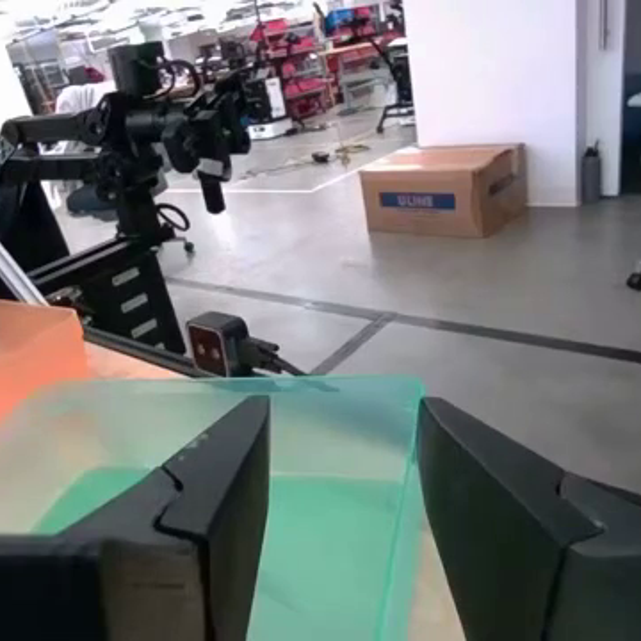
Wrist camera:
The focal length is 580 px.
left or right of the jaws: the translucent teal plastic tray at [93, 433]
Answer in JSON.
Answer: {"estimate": "left"}
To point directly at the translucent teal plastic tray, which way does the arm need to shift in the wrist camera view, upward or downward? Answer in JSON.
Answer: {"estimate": "down"}
